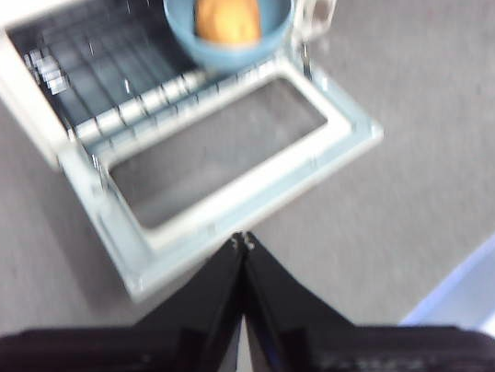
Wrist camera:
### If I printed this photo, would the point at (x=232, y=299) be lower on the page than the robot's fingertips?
Yes.

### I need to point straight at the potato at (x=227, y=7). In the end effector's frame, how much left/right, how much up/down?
1.5 cm to the left; 6.9 cm up.

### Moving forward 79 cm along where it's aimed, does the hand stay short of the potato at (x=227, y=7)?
No.

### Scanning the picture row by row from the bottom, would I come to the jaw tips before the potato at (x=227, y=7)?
Yes.

